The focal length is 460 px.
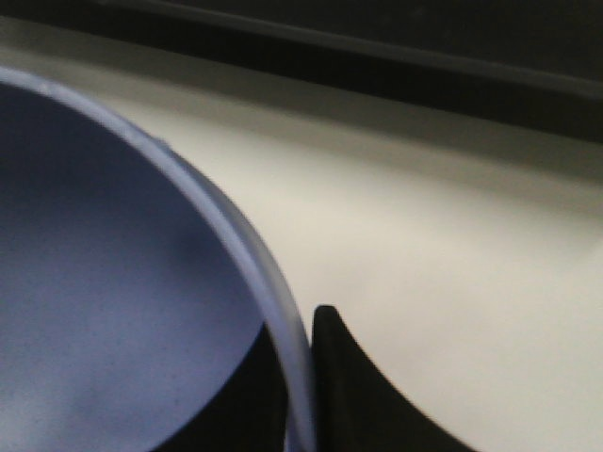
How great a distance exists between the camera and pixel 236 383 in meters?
0.080

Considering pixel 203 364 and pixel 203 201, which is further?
pixel 203 364

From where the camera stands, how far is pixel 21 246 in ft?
0.505

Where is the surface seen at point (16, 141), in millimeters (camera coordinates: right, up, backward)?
(-82, 21, -132)

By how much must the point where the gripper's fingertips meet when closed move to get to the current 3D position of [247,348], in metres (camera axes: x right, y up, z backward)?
(-0.019, -0.011, -0.030)

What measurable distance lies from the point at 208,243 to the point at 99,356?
2.23 inches

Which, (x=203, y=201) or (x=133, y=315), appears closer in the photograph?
(x=203, y=201)

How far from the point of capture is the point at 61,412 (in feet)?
0.521

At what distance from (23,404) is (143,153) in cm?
10.4

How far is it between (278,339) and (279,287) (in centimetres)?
2.2

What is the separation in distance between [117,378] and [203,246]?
0.183ft

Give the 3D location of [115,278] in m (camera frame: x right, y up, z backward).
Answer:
(-0.064, -0.021, -0.157)

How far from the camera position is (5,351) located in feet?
0.516

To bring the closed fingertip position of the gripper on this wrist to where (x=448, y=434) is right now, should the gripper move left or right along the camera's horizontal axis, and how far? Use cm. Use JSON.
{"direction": "right", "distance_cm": 1.9}

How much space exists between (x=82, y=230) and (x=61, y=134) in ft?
0.122

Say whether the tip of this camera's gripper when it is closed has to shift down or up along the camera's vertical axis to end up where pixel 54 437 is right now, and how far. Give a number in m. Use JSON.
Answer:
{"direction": "down", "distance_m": 0.044}

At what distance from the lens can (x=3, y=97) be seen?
4.55 inches

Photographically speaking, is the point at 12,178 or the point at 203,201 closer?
the point at 203,201

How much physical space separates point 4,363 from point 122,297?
0.150 feet

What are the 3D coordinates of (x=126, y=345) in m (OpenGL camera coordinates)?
(-0.061, -0.044, -0.158)

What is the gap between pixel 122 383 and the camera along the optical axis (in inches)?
6.21

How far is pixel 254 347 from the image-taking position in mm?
93

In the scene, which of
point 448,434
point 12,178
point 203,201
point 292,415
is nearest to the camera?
point 448,434

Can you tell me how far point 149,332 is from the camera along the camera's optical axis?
0.157 m

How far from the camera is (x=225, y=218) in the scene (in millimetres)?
121

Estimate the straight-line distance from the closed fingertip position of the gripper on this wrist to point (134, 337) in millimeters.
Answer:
72

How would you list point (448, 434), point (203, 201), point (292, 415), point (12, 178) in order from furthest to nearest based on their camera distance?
1. point (12, 178)
2. point (203, 201)
3. point (292, 415)
4. point (448, 434)
